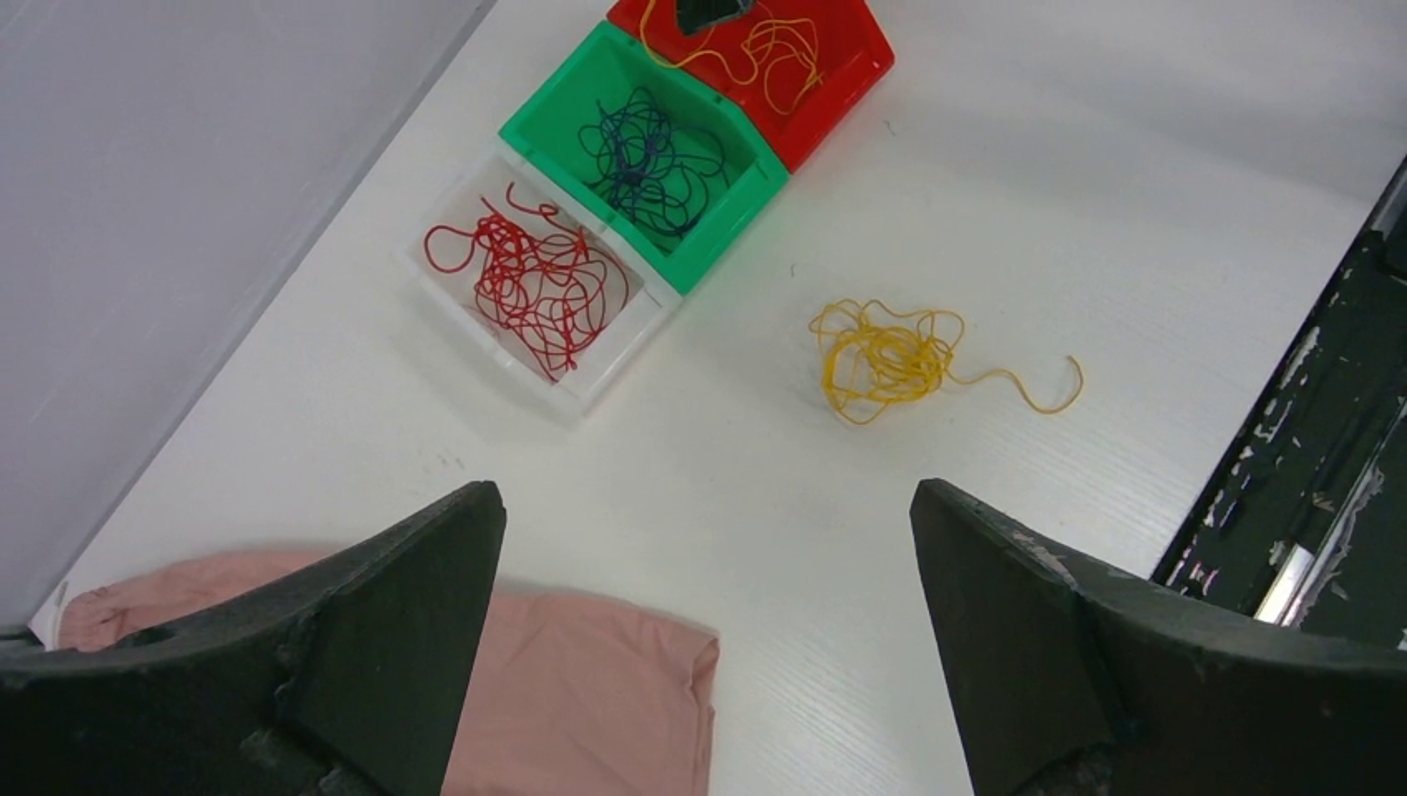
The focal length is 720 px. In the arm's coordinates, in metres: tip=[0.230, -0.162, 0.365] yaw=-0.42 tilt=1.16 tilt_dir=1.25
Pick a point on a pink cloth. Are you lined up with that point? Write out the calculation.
Pink cloth: at (588, 708)
Where the gripper would land if it went straight down: (837, 562)
Gap right in the image ≈ -0.172 m
Gap up in the image ≈ -0.095 m
Image right, in the arm's axes = (cos(yaw), sin(yaw)) = (cos(-0.42), sin(-0.42)) = (0.913, -0.408)
Image up, in the arm's axes = (-sin(yaw), cos(yaw)) = (0.408, 0.913)
Move = gap right * image right + gap up * image up = -0.172 * (0.913, -0.408) + (-0.095) * (0.408, 0.913) = (-0.196, -0.017) m
Target = tip + move = (0.230, -0.162) + (-0.196, -0.017) = (0.034, -0.179) m
Distance to move = sqrt((-0.196)^2 + (-0.017)^2) = 0.197 m
Lined up (within 0.02 m)? 0.197 >= 0.02, so no
